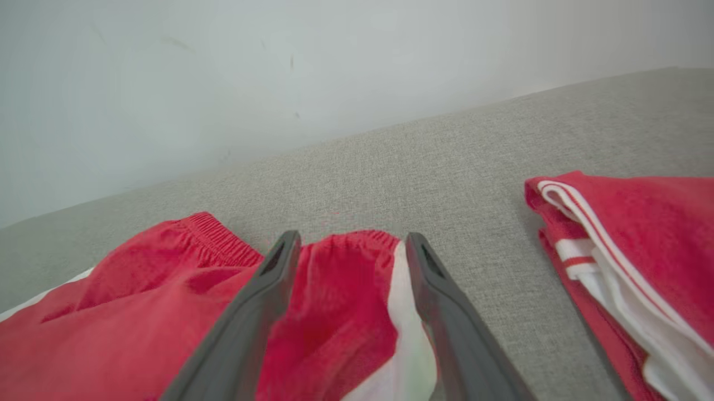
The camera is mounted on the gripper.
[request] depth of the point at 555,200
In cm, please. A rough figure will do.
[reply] 14
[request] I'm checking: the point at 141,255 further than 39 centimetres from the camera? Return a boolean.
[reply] False
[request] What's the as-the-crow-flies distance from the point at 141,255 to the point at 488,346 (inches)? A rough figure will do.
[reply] 8
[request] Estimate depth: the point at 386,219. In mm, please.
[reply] 187
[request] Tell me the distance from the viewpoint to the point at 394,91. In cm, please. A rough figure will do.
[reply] 48
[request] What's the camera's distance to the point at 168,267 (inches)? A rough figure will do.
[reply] 7
